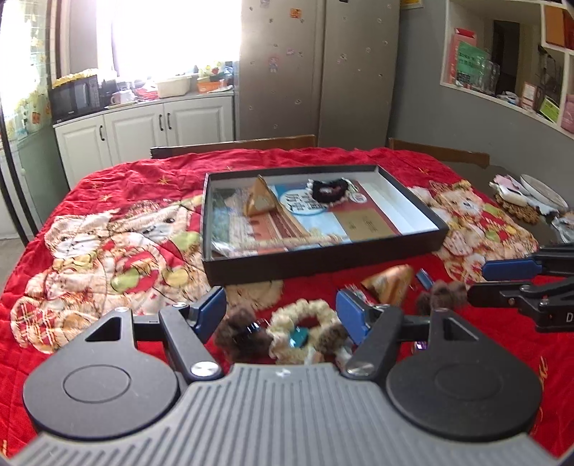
Tell me the distance between the camera and the spot at pixel column 106, row 162. Answer in a sentence.
It's roughly 5.2 ft from the lens.
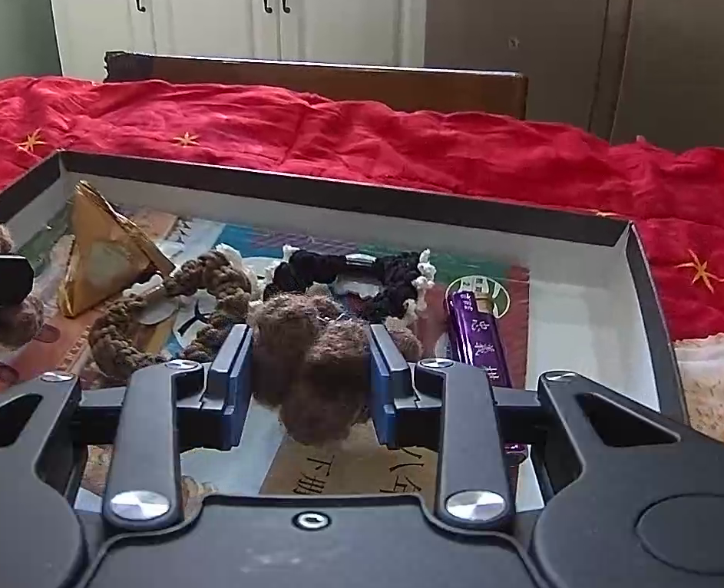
Tell me the distance between the camera and the spot at pixel column 667, row 90. Answer in a sentence.
It's roughly 3.6 ft from the lens.
